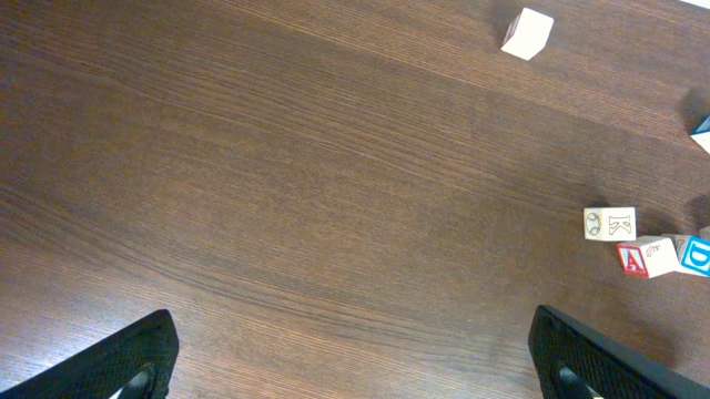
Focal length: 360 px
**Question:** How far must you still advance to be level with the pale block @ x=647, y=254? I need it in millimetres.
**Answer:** 199 mm in the pointing direction.

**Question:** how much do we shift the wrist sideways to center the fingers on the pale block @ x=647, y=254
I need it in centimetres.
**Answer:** Roughly 26.5 cm right.

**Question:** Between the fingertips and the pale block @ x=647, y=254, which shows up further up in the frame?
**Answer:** The pale block @ x=647, y=254 is further up in the frame.

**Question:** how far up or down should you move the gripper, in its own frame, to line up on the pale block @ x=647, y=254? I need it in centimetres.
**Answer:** It's 11.4 cm down in the gripper's frame.

